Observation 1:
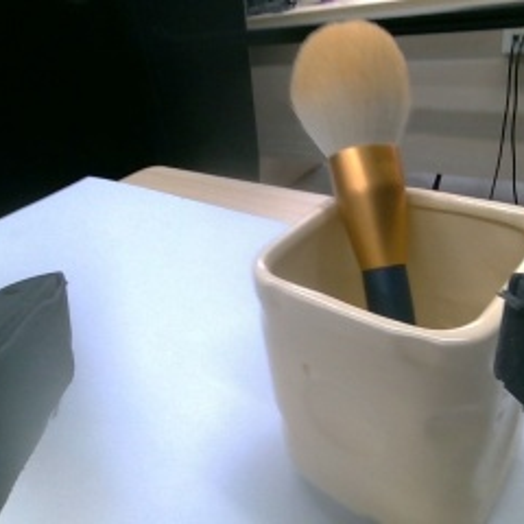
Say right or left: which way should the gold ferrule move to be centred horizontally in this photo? left
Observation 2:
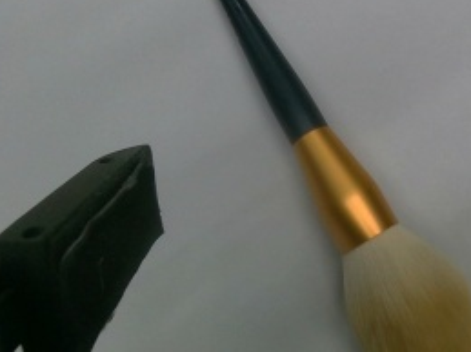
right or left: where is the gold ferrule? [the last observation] right
